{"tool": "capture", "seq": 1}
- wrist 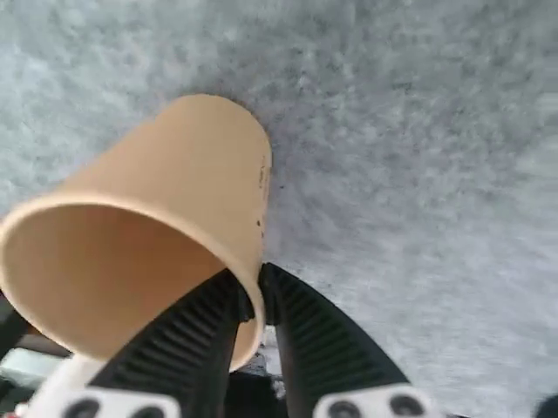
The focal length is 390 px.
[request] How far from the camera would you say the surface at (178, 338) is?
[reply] Approx. 94 mm.
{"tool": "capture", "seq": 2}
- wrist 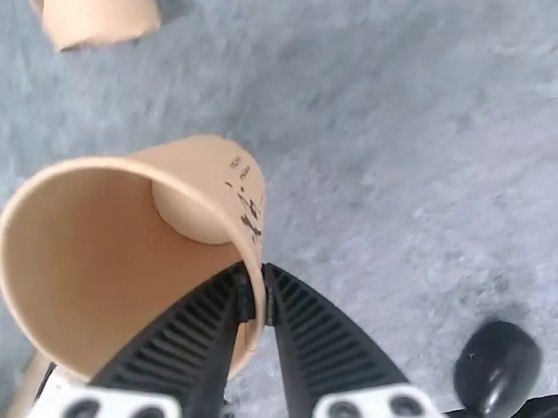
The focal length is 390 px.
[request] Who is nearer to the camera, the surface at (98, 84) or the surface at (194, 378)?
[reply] The surface at (194, 378).
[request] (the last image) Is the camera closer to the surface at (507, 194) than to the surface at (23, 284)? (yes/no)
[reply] No.
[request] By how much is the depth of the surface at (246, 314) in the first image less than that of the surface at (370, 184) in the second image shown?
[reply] 146 mm.
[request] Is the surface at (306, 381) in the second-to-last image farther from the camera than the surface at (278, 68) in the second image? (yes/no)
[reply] No.
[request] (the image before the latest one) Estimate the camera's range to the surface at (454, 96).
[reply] Approx. 148 mm.
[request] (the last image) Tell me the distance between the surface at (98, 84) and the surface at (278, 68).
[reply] Approx. 108 mm.
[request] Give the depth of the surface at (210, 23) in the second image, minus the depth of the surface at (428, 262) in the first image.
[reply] 42 mm.
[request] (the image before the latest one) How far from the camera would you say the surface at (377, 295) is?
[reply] Approx. 211 mm.
